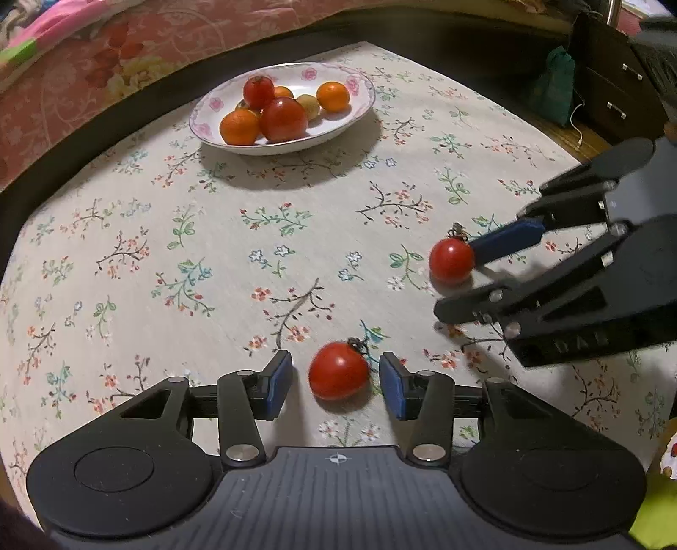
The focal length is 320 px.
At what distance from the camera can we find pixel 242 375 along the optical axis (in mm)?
103

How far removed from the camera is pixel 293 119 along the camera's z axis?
0.233m

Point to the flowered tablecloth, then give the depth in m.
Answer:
(127,237), 0.215 m

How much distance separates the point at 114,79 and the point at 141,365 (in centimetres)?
32.0

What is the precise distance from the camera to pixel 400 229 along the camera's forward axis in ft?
0.695

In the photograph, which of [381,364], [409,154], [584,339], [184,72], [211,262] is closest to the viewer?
[584,339]

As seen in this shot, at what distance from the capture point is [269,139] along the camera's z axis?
24.0cm

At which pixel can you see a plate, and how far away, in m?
[360,83], 0.270 m

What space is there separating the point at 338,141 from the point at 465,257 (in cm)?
16.1

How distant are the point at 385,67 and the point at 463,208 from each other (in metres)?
0.268

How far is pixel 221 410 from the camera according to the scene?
0.252ft

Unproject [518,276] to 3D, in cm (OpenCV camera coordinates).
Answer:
(12.4, -0.6, 19.0)

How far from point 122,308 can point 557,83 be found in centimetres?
124.5

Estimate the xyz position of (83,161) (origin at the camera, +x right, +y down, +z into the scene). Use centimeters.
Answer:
(-30.9, -15.1, 27.1)

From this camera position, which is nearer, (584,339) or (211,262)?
(584,339)

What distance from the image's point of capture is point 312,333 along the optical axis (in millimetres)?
176

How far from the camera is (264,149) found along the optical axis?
215 millimetres

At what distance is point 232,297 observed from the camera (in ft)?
0.617
